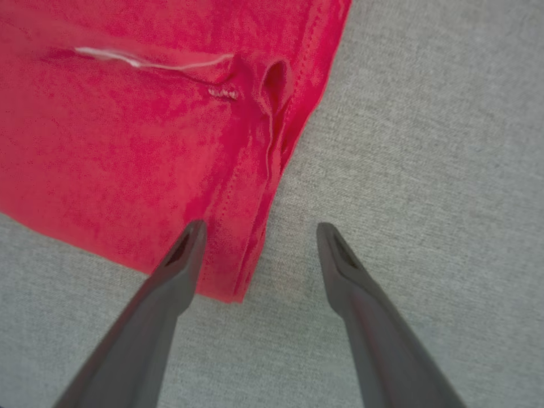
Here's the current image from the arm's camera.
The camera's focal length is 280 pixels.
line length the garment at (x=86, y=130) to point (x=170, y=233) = 6 cm
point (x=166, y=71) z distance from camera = 11 cm
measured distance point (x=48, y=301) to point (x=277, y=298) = 11 cm
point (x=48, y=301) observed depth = 13 cm
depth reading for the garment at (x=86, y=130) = 11 cm
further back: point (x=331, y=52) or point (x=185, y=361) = point (x=185, y=361)
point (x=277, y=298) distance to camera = 13 cm
